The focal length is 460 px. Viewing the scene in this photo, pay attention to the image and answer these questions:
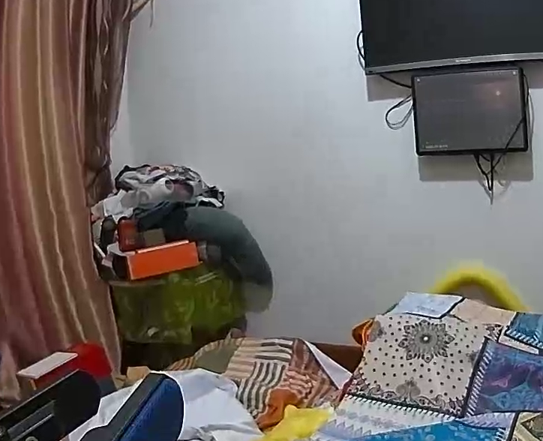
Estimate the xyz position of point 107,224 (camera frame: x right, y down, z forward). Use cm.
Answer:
(-73.3, 1.0, 197.4)

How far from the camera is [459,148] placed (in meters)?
1.486

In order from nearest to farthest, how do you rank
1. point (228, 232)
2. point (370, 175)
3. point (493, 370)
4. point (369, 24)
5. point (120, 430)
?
point (120, 430) < point (493, 370) < point (369, 24) < point (370, 175) < point (228, 232)

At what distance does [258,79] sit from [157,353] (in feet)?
4.095

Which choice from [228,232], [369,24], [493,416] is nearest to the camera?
[493,416]

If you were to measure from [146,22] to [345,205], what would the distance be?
1.511 m

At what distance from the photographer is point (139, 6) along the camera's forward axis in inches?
91.69

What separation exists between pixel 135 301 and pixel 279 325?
66.7 centimetres

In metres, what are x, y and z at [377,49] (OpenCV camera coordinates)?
(0.367, -0.638, 1.600)

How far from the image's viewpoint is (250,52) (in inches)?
77.87

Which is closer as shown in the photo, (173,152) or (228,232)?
(228,232)

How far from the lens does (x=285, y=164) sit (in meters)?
1.953

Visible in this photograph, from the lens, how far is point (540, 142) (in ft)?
4.556

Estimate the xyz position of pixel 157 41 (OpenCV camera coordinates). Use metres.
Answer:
(-0.632, -0.933, 2.280)

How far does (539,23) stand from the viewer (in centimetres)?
126.9

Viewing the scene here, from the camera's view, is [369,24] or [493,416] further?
[369,24]

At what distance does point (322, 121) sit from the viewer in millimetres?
1837

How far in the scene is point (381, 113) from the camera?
1.699 metres

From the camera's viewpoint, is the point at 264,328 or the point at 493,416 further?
the point at 264,328

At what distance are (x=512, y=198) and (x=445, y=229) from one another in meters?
0.281

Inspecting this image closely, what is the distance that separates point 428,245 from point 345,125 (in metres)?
0.569

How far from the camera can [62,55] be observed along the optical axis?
198.3 centimetres

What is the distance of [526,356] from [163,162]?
1965mm
